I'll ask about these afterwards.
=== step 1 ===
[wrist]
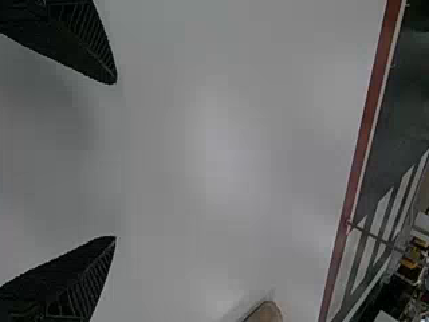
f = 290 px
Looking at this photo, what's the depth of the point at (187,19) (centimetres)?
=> About 21.9 centimetres.
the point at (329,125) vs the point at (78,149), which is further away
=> The point at (329,125).
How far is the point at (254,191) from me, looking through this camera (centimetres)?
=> About 36.5 centimetres.
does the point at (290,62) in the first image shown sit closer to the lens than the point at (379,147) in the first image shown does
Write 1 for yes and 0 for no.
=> 1
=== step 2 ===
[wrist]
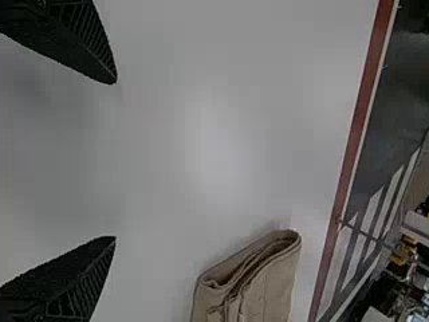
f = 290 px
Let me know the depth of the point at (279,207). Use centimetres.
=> About 46.9 centimetres.
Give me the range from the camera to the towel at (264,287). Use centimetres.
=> About 43.0 centimetres.
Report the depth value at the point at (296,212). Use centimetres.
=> About 52.4 centimetres.
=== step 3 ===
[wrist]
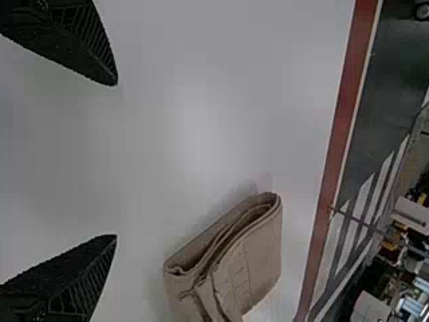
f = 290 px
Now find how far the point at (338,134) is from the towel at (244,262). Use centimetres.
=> About 273.4 centimetres.
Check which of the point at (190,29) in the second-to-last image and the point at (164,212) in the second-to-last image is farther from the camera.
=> The point at (164,212) in the second-to-last image.
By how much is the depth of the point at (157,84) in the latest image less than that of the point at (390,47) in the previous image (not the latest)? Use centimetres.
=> 235.6 centimetres.
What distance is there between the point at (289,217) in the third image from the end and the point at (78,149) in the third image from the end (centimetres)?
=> About 34.8 centimetres.
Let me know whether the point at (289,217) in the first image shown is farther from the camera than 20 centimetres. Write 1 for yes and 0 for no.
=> 1
